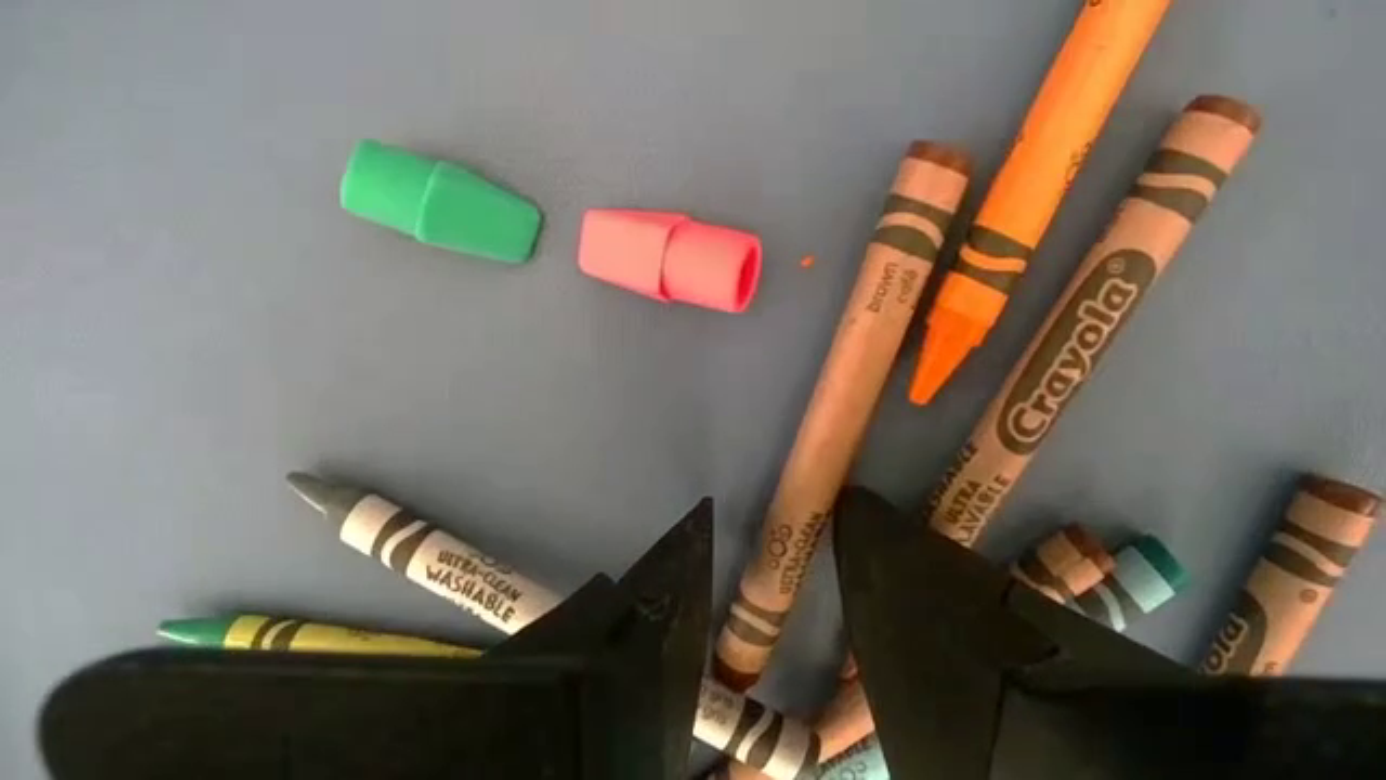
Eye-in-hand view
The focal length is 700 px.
Q: Which way, left or right, should the view swing so the shot moves off the green stub at <438, 204> and onto the orange crayon at <1040, 176>?
A: Right
Q: If this photo were printed on thin paper and viewed through the back against a light, would the orange crayon at <1040, 176> appear to the left or right of the green stub at <438, 204>?
A: Left
